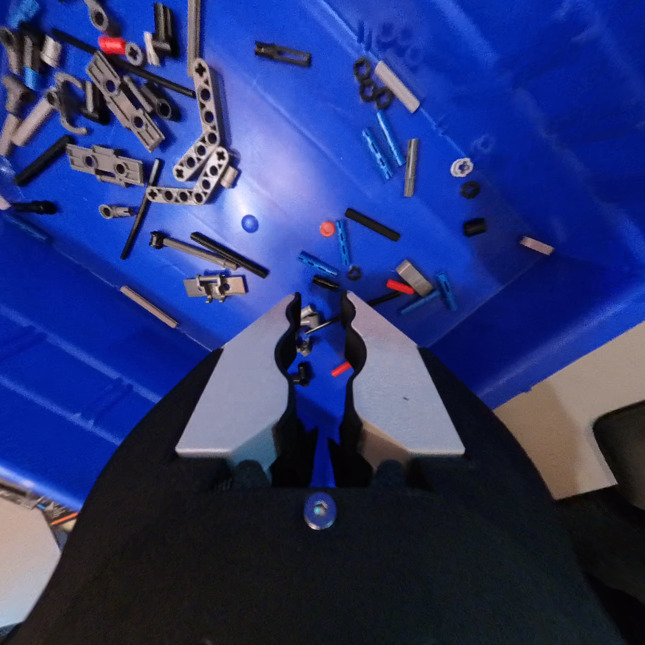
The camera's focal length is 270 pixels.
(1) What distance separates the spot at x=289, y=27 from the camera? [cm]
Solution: Roughly 11.2 cm.
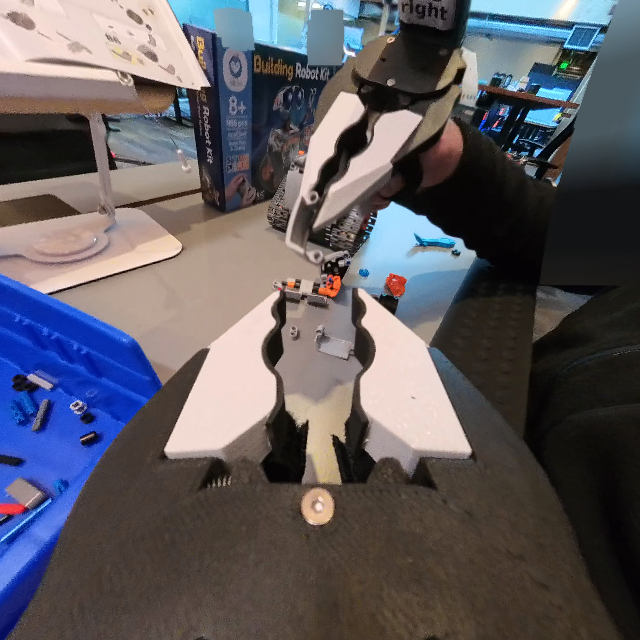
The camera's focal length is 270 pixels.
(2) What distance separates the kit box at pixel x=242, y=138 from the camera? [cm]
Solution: Roughly 42.7 cm.
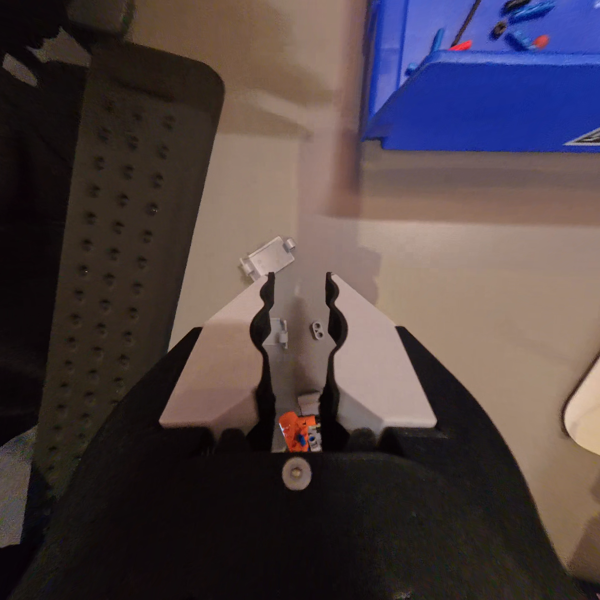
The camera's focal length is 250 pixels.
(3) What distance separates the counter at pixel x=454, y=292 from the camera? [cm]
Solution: Roughly 20.2 cm.
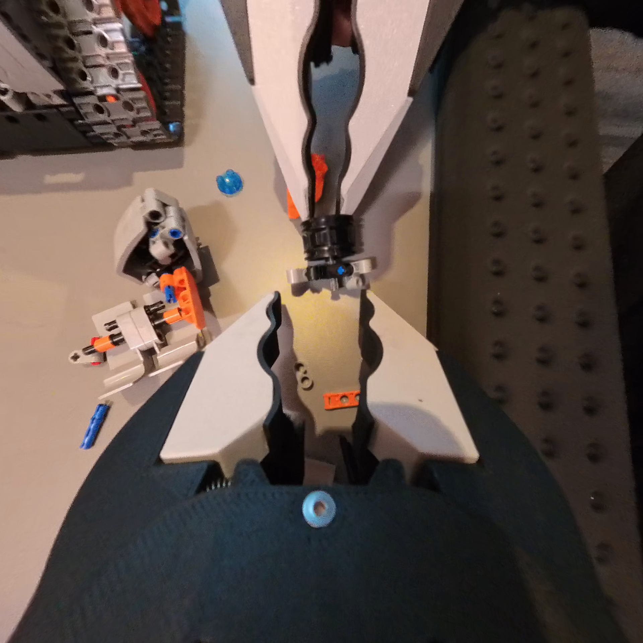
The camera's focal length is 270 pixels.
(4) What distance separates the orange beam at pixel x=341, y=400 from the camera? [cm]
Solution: Roughly 15.2 cm.
